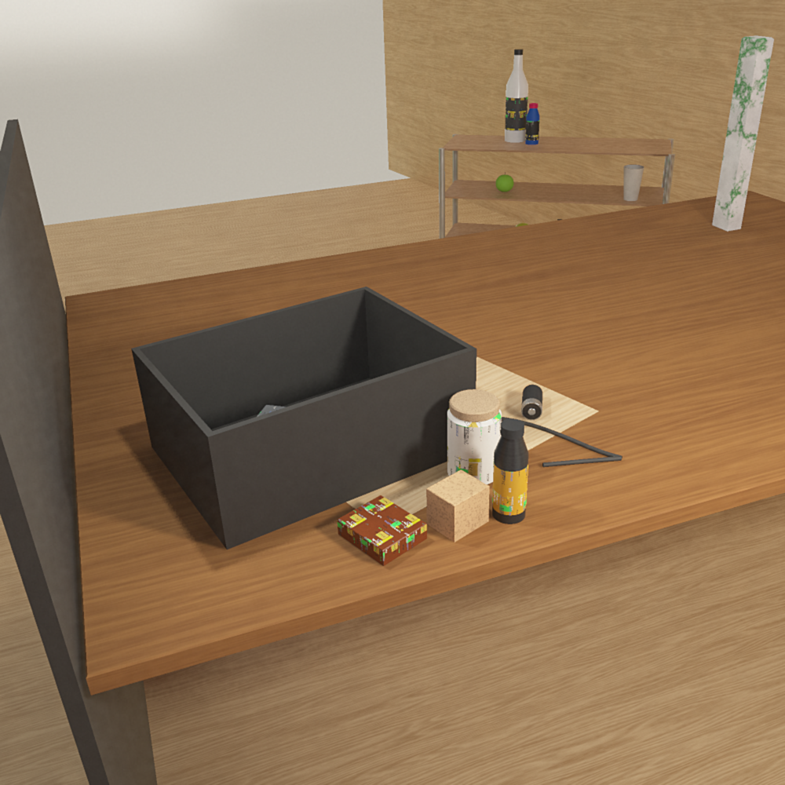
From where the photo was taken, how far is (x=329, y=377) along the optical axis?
4.572ft

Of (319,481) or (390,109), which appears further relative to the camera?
(390,109)

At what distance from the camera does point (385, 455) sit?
1.134 meters

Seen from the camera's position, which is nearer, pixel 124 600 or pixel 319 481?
pixel 124 600

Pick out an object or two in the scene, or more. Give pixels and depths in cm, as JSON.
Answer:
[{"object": "bottle", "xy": [510, 473], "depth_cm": 103.5}]

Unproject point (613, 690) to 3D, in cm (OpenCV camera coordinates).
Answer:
(49.2, 66.4, 182.1)

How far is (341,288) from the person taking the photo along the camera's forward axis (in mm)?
1832

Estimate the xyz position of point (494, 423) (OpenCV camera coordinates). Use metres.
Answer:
(0.137, 0.042, 1.101)

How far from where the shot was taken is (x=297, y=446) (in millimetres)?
1043

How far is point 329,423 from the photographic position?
105.7 centimetres

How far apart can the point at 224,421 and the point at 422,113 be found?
4.617 metres

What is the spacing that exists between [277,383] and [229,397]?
8.4cm

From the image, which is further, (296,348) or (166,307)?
(166,307)

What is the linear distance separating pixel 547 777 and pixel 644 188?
2.059 meters

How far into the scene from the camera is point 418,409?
113.3cm

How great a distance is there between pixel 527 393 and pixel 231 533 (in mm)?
534

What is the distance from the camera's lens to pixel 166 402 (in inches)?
43.22

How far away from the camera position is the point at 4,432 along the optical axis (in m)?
0.732
